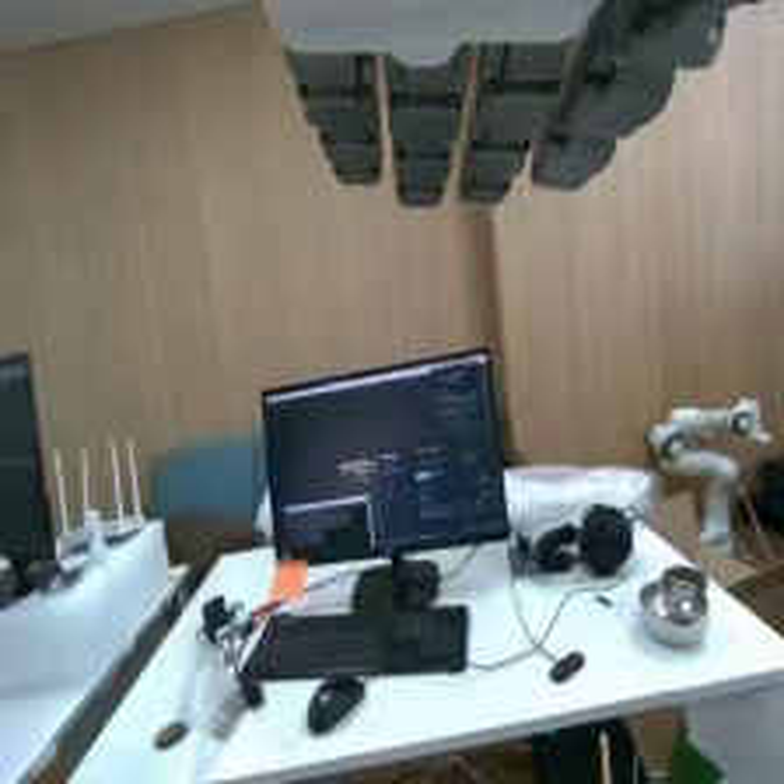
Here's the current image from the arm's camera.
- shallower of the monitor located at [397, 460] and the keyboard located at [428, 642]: the keyboard
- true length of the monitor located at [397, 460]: 0.53 metres
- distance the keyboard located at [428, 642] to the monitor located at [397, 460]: 0.31 metres
